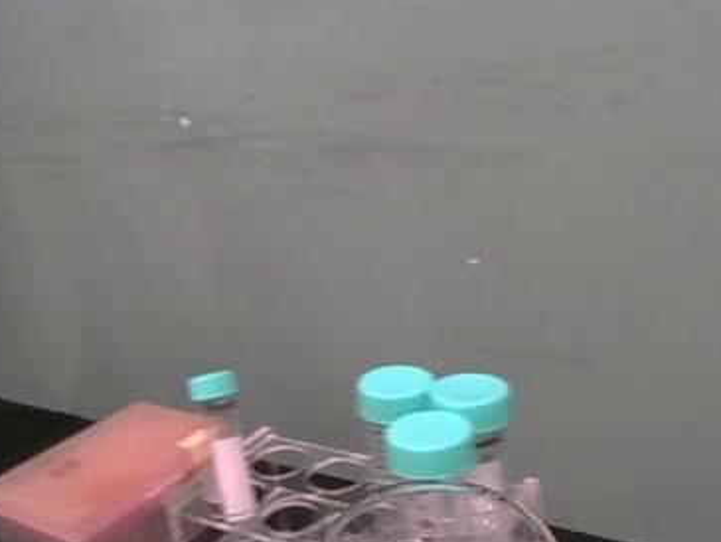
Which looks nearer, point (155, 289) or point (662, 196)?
point (662, 196)

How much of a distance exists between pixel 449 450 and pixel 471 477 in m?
0.030

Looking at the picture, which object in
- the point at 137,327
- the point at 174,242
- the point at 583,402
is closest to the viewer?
the point at 583,402

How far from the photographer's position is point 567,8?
0.609m

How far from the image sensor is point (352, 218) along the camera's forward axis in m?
0.774

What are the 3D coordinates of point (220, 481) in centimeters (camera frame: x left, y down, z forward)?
(6.6, 10.0, 36.6)

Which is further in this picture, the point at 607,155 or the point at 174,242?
the point at 174,242

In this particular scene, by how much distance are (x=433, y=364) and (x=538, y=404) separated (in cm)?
11.1

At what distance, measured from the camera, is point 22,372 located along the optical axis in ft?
3.826

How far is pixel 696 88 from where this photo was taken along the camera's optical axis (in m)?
0.581

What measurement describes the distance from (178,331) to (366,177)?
1.143 feet

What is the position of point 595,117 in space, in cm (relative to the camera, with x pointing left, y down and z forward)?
(-18.8, -12.2, 62.4)

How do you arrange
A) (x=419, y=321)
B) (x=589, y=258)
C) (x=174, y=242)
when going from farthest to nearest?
1. (x=174, y=242)
2. (x=419, y=321)
3. (x=589, y=258)

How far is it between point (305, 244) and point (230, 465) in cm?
46.3

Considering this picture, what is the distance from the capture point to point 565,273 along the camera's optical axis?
67.9 cm

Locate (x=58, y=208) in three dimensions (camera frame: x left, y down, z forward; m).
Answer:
(0.382, -0.078, 0.995)

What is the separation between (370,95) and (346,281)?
19.0cm

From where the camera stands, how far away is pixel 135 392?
1.046m

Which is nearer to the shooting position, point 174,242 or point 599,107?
point 599,107

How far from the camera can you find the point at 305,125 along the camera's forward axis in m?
0.766

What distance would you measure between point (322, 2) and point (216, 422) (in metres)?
0.468

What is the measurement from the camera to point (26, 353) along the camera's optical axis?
44.91 inches

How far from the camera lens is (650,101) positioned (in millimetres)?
600
